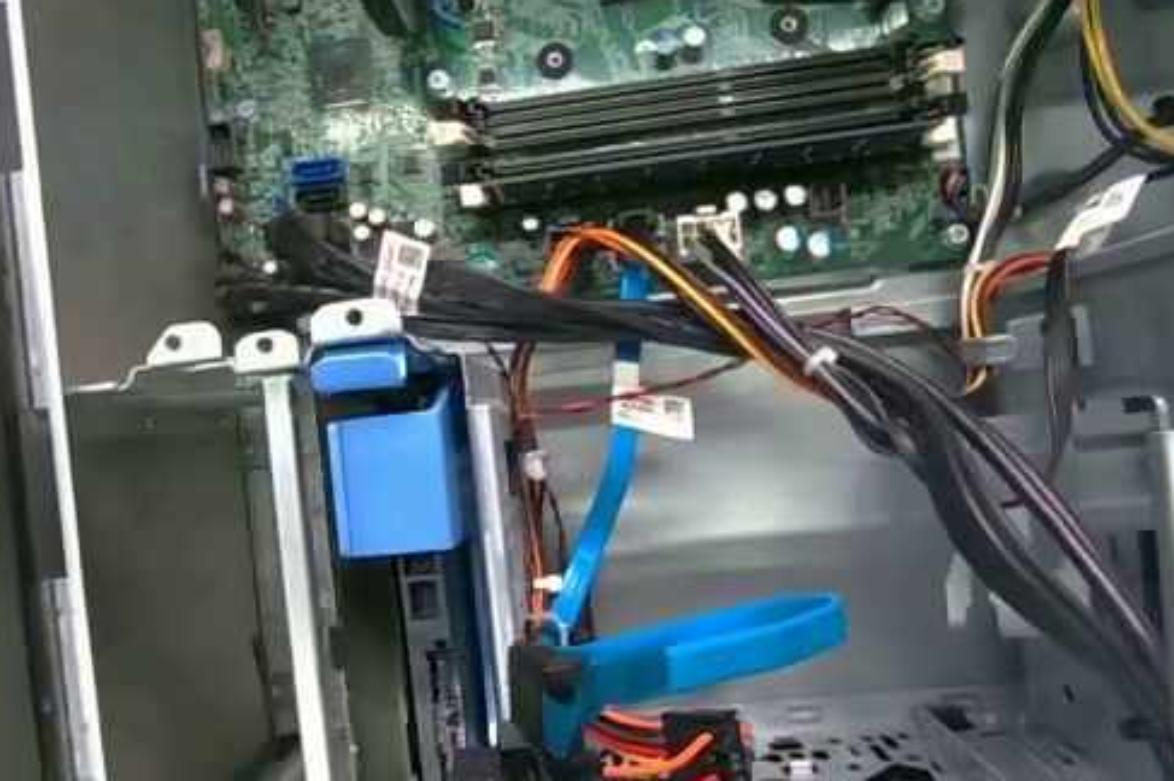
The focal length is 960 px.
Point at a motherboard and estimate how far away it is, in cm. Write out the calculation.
Location: (483, 42)
Opposite edges: (203, 59), (960, 59)
Size in pixels = 960 - 203 = 757 px
True size ≈ 24.1 cm
Distance from the camera = focal length · true size / size in pixels = 960 · 24.1 / 757 = 30.6 cm
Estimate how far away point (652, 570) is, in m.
0.33
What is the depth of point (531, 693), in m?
0.14
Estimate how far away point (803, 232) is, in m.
0.30
